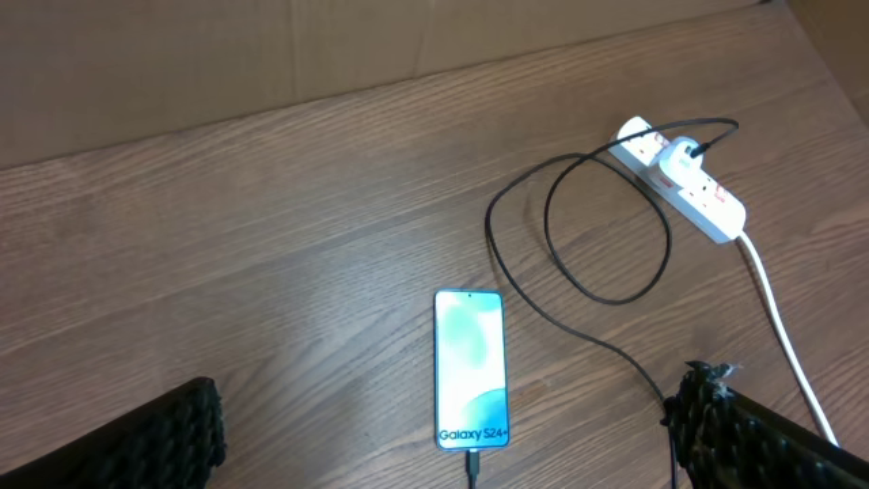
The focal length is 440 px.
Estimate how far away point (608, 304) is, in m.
0.53
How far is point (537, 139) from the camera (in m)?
0.57
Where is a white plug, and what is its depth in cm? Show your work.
Location: (659, 160)
Edges: (642, 137), (743, 224)
Apparent span = sqrt((743 - 642)^2 + (224 - 137)^2) = 133 px
Real span ≈ 17.7 cm
Distance from the camera = focal length * real span / apparent span = 440 * 17.7 / 133 = 58.6 cm
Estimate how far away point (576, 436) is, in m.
0.47
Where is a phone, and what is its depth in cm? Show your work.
Location: (471, 413)
Edges: (468, 291), (473, 448)
Apparent span = sqrt((473 - 468)^2 + (448 - 291)^2) = 157 px
Real span ≈ 15.6 cm
Distance from the camera = focal length * real span / apparent span = 440 * 15.6 / 157 = 43.7 cm
